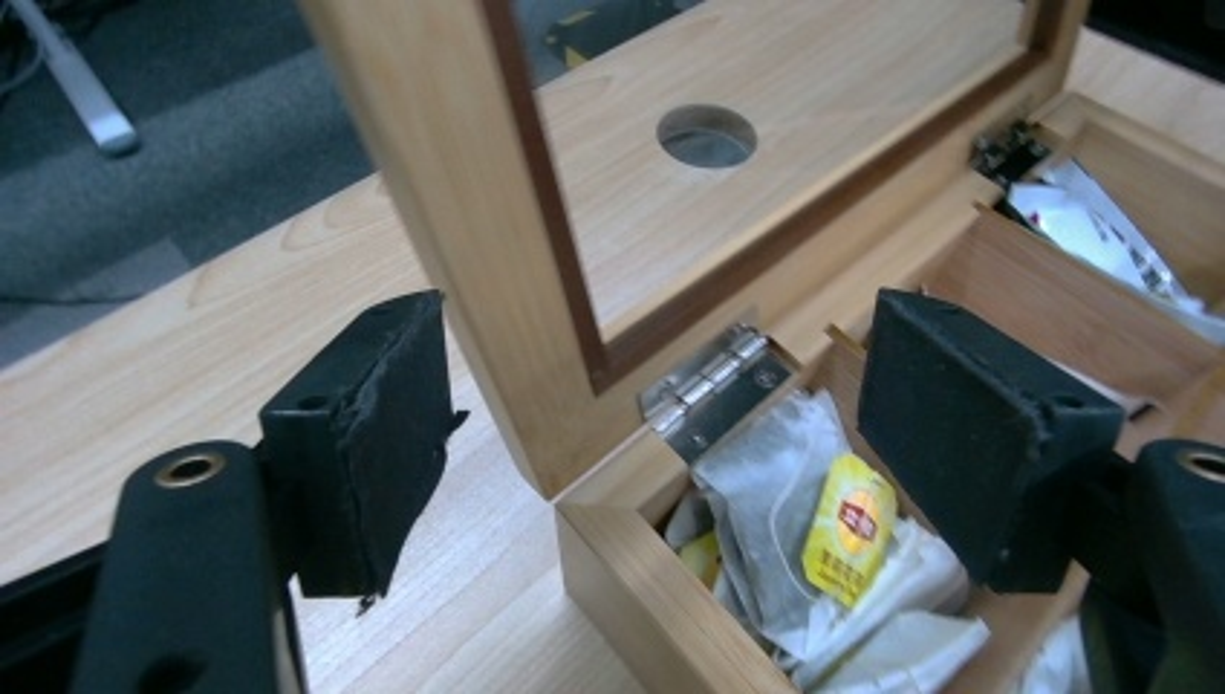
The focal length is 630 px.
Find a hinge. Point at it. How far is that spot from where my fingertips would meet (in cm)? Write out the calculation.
Where the fingertips would meet: pixel (668, 358), depth: about 11.2 cm
Hinge: pixel (700, 400), depth: about 14.5 cm
Forward = object depth - fingertip depth = 14.5 - 11.2 = 3.3 cm
Right of the fingertips: about 1.0 cm
Down from the fingertips: about 1.0 cm
Total distance = sqrt(forward^2 + right^2 + down^2) = sqrt(3.3^2 + 1.0^2 + 1.0^2) = 3.6 cm
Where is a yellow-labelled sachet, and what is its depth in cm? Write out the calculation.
Location: (856, 510)
Edge pixels: (831, 594), (870, 470)
Size in pixels = sqrt((870 - 831)^2 + (594 - 470)^2) = 130 px
Physical size: about 3.2 cm
Depth = focal length * physical size / size in pixels = 630 * 3.2 / 130 = 15.5 cm
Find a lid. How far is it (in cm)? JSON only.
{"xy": [602, 250], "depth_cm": 26.9}
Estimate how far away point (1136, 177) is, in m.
0.209
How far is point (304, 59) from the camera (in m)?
1.425
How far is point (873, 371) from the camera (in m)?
0.102
